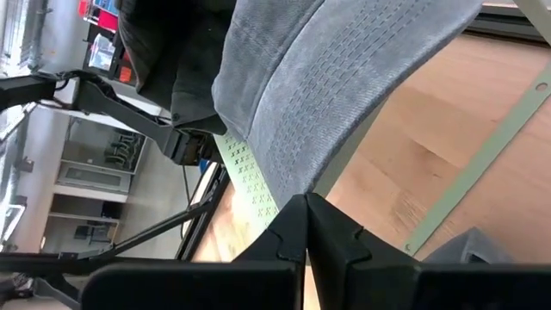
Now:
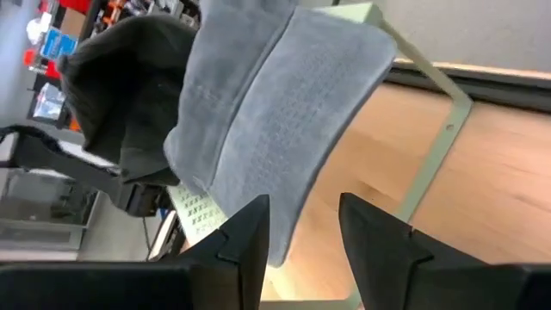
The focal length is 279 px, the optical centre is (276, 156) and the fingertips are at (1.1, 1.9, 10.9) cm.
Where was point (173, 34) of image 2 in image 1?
out of view
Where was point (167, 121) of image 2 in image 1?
[215, 67]
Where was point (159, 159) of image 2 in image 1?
[208, 106]
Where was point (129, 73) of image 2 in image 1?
[181, 14]
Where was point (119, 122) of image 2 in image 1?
[171, 65]
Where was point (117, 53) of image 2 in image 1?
out of view
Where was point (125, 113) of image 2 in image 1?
[177, 56]
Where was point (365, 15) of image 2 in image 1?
out of view
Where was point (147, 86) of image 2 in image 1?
[198, 29]
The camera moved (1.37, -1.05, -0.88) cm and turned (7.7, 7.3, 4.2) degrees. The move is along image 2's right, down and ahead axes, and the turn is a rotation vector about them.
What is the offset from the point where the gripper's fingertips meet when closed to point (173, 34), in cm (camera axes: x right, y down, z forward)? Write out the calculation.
Match in image 1: out of view, so can't triangulate
Depth ≈ 25.6 cm
Right of the camera ≈ -9.6 cm
Down from the camera ≈ -11.3 cm
Offset = (right, down, depth) − fingertips = (-9.6, -11.3, 25.6) − (1.1, 1.9, 10.9) = (-10.7, -13.2, 14.7) cm
Between the fingers? no
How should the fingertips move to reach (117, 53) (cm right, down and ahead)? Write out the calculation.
Match in image 1: out of view, so can't triangulate
Depth ≈ 25.7 cm
Right of the camera ≈ -14.8 cm
Down from the camera ≈ -9.6 cm
Offset = (right, down, depth) − fingertips = (-14.8, -9.6, 25.7) − (1.1, 1.9, 10.9) = (-15.9, -11.5, 14.8) cm
Between the fingers? no
